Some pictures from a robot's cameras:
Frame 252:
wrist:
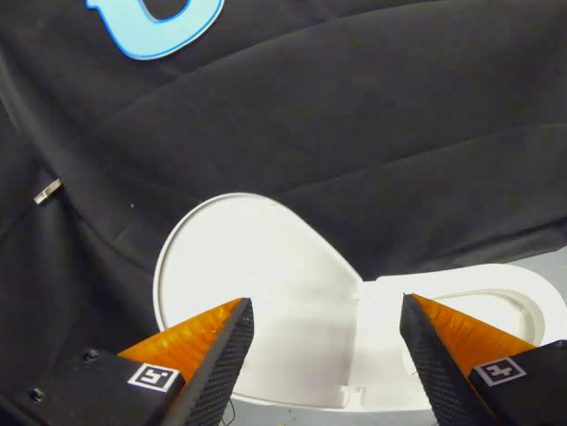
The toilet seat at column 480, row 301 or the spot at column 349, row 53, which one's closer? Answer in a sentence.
The nearer one is the spot at column 349, row 53.
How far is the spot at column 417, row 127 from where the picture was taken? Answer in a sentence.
It's 23.6 inches away.
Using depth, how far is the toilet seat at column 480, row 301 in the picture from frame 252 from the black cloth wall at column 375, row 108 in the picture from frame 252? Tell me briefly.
Estimated: 22.4 inches.
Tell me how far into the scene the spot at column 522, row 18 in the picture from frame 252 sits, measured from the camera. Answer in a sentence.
Its depth is about 13.3 inches.
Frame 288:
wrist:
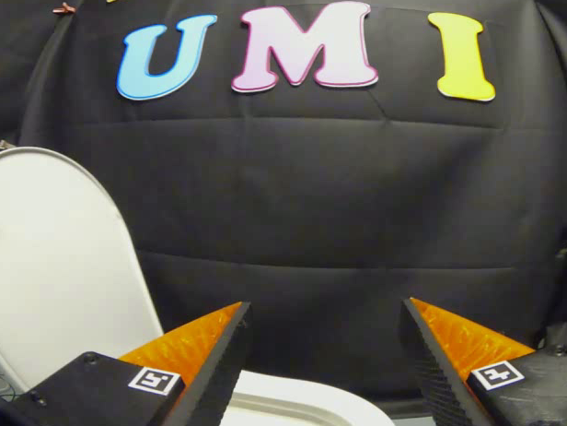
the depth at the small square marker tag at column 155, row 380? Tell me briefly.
Somewhere near 3.0 inches.
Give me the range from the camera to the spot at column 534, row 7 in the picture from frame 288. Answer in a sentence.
Its depth is about 19.1 inches.
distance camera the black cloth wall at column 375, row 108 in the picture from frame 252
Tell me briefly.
Somewhere near 22.9 inches.
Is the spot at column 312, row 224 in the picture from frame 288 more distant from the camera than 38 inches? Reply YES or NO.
NO
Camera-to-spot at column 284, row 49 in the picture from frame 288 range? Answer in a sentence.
I'd say 26.7 inches.
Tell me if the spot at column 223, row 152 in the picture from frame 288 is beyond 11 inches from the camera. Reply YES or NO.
YES
